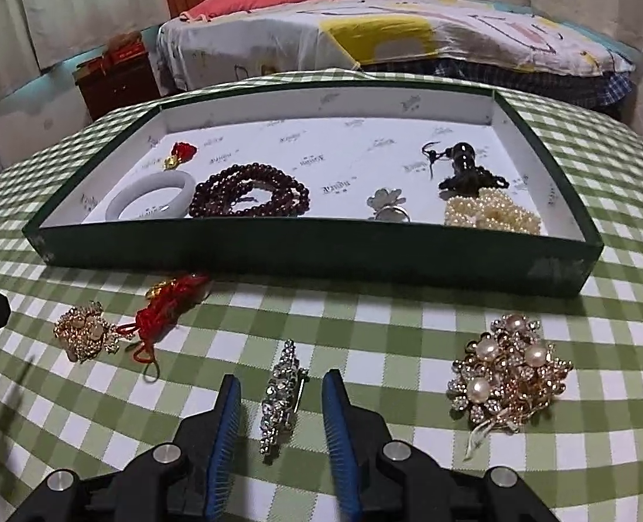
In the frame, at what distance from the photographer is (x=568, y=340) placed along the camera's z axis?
13.1 centimetres

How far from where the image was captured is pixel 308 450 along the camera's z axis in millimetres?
111

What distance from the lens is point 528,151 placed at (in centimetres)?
20.9

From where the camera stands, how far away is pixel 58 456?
105 millimetres

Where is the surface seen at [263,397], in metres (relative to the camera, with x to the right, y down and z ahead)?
(-0.021, 0.051, 0.127)

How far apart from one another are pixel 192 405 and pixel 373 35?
1.964 ft

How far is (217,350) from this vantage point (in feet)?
0.47

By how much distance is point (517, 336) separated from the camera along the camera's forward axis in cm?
12.6

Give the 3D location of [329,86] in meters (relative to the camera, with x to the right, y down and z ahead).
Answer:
(0.011, -0.158, 0.299)

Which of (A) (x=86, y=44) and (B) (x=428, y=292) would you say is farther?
(A) (x=86, y=44)

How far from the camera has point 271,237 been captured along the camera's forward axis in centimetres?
15.2

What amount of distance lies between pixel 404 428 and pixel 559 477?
0.07 meters

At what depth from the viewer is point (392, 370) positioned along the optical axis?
131 millimetres

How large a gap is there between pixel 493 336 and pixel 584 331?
5.4cm

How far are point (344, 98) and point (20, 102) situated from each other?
101.54 inches

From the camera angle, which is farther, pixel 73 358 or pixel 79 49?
pixel 79 49

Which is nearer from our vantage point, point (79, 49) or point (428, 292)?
point (428, 292)
